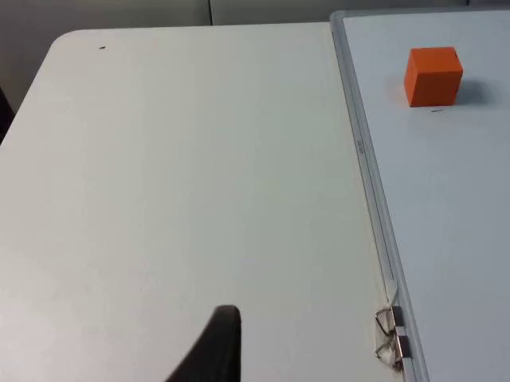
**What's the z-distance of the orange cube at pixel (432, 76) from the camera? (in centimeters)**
About 54.5 cm.

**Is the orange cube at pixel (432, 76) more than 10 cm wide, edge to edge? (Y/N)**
N.

